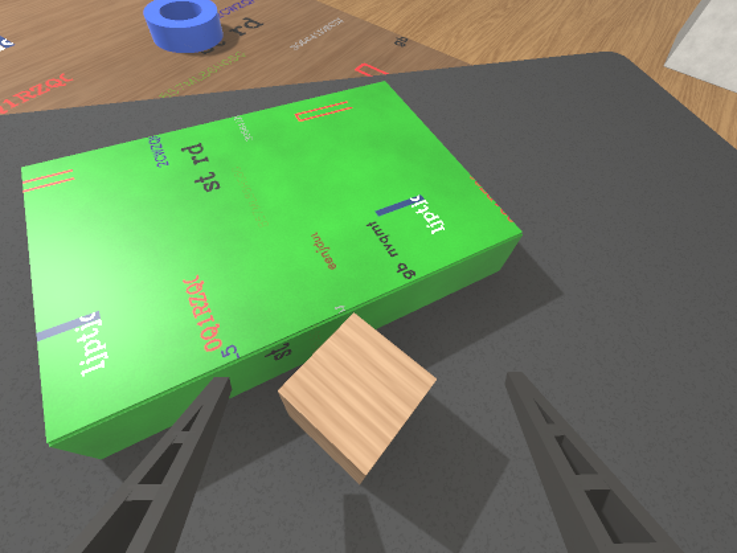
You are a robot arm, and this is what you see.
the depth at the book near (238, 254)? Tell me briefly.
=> Roughly 16.6 cm from the viewpoint.
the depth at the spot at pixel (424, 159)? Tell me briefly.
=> Roughly 20.6 cm from the viewpoint.
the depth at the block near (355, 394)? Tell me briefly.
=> Roughly 13.3 cm from the viewpoint.
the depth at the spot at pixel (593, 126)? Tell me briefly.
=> Roughly 28.8 cm from the viewpoint.
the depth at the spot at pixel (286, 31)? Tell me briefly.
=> Roughly 33.1 cm from the viewpoint.
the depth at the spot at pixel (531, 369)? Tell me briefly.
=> Roughly 18.3 cm from the viewpoint.
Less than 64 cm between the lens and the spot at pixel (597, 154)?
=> Yes
